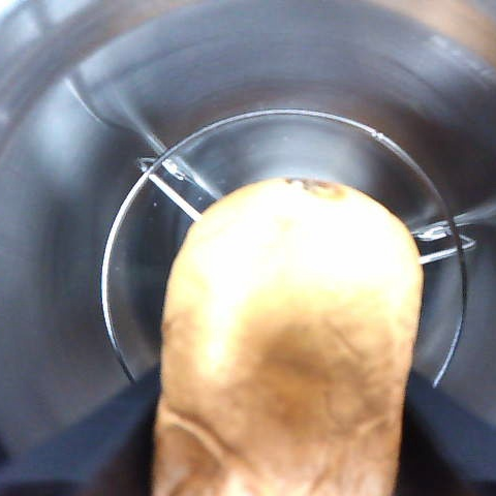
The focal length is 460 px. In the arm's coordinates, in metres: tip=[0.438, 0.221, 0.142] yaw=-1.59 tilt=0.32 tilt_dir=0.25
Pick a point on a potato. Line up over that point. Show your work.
Potato: at (289, 341)
Going straight down, the gripper lands at: (280, 358)
Offset right in the image ≈ 0.005 m
Offset up in the image ≈ 0.017 m
Image right, in the arm's axes = (cos(yaw), sin(yaw)) = (cos(-1.59), sin(-1.59)) = (-0.019, -1.000)
Image up, in the arm's axes = (-sin(yaw), cos(yaw)) = (1.000, -0.019)
Move = offset right * image right + offset up * image up = 0.005 * (-0.019, -1.000) + 0.017 * (1.000, -0.019) = (0.017, -0.005) m
New position = tip + move = (0.438, 0.221) + (0.017, -0.005) = (0.455, 0.216) m
Length of the move = sqrt(0.017^2 + (-0.005)^2) = 0.018 m
Already lined up (within 0.02 m)? 0.018 < 0.02, so yes
